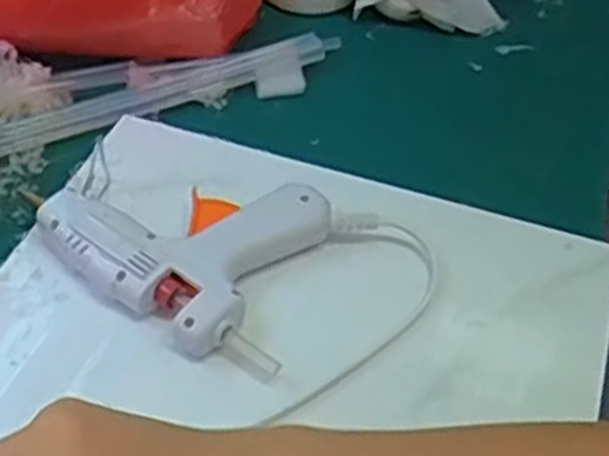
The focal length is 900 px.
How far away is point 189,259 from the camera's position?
434 millimetres

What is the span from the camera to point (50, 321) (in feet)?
1.442

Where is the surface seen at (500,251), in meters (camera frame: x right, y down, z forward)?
(0.103, 0.012, 0.474)

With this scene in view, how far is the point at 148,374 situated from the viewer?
425 mm

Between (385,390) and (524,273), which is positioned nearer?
(385,390)

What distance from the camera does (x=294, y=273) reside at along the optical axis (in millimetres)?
464

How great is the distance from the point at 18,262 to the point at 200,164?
0.114 meters

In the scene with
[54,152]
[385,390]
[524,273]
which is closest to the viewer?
[385,390]

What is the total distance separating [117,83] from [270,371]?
24.3 centimetres

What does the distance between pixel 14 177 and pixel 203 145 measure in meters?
0.109

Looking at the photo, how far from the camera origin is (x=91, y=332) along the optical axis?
17.22 inches

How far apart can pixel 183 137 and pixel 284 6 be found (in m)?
0.167

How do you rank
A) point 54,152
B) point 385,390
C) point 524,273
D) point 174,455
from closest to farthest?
point 174,455 → point 385,390 → point 524,273 → point 54,152

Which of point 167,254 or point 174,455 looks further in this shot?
point 167,254

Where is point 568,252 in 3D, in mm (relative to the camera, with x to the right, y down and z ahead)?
(140, 13, 479)

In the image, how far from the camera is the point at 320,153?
0.539m

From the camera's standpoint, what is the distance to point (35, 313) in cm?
44.2

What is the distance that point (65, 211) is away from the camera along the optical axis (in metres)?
0.455

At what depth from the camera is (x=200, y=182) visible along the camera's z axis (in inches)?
19.86

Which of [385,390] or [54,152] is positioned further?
[54,152]

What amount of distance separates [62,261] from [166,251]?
6.1cm

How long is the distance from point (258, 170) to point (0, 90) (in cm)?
17.3

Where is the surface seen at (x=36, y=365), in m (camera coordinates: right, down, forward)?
(-0.125, 0.064, 0.425)
